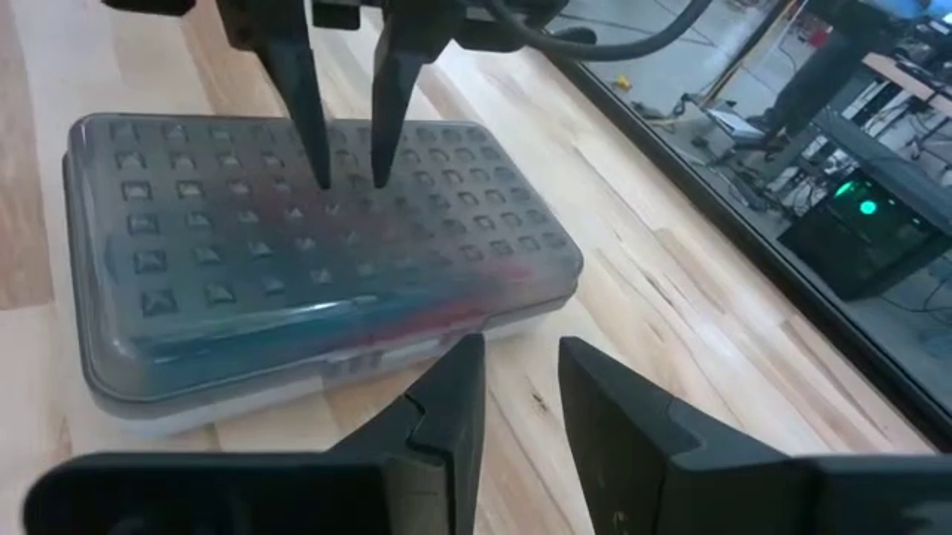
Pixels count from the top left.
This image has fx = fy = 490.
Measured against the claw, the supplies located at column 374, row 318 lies left.
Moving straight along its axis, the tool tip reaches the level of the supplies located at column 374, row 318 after 7 centimeters.
